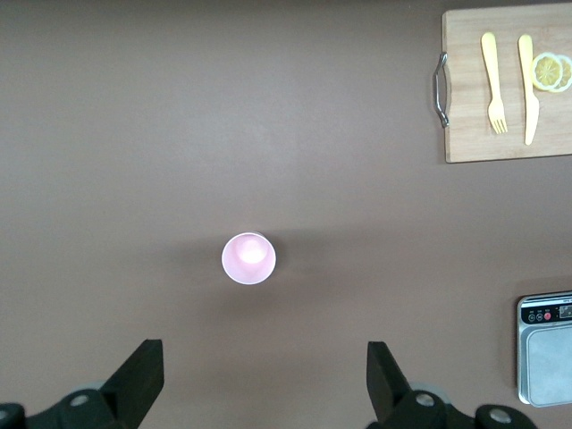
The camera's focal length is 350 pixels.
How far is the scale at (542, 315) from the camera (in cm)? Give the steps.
True span ≈ 19.9 cm
Edge pixels: (544, 295), (544, 406)
Span in pixels = 406 - 295 = 111 px
Depth = focal length · true span / span in pixels = 350 · 19.9 / 111 = 62.7 cm
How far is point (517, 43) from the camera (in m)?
0.579
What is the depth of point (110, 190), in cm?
55.8
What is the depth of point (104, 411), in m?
0.099
